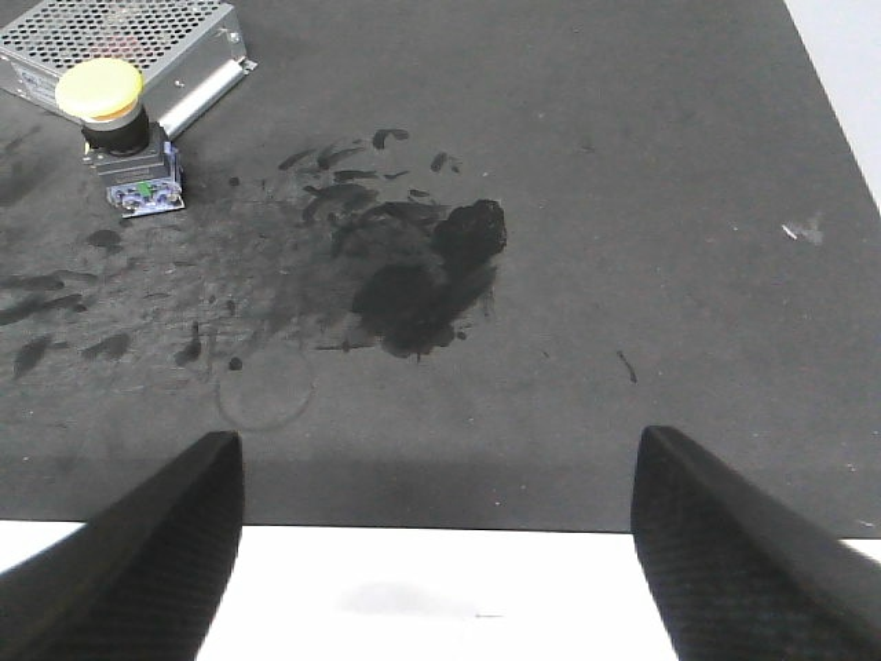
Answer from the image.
<question>What's the distance to the yellow button at pixel [102, 86] from the camera position?
[A] 89 mm [B] 169 mm [C] 319 mm [D] 47 mm</question>
<answer>C</answer>
<question>Estimate the sideways and vertical offset of the yellow button at pixel [102, 86] from the gripper's line of sight.
[A] left 154 mm / down 53 mm [B] left 154 mm / up 53 mm [C] right 154 mm / up 53 mm [D] right 154 mm / down 53 mm</question>
<answer>B</answer>
